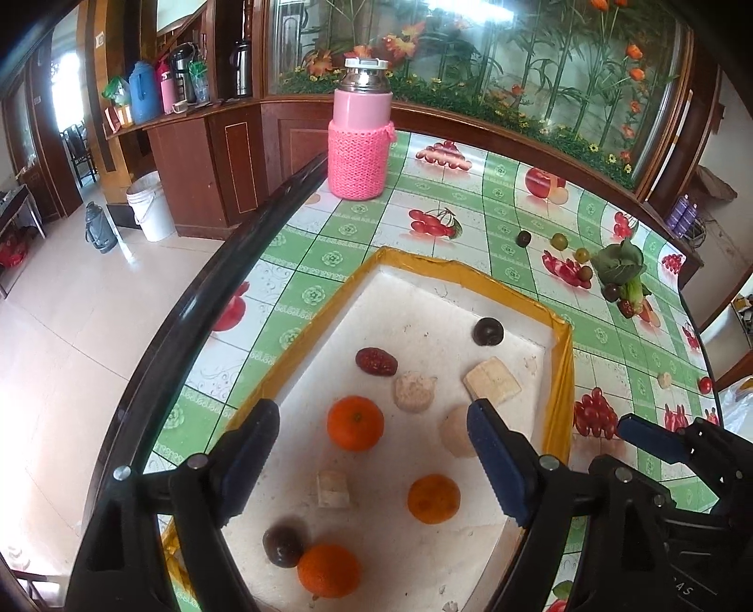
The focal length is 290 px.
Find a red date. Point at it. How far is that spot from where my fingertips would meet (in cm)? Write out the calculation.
Where the fingertips would meet: pixel (371, 400), depth ≈ 13.1 cm
Red date: pixel (377, 362), depth ≈ 20.3 cm
Forward = object depth − fingertip depth = 20.3 − 13.1 = 7.2 cm
Right of the fingertips ≈ 0.4 cm
Down from the fingertips ≈ -0.8 cm
Distance = √(forward² + right² + down²) = √(7.2² + 0.4² + (-0.8)²) = 7.3 cm
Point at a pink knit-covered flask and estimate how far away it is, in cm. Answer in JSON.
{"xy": [362, 130], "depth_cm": 27.0}
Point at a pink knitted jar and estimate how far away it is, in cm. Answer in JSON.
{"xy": [359, 154], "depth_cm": 29.3}
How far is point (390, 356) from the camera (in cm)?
20.9
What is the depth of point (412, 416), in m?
0.194
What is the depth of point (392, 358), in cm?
20.7
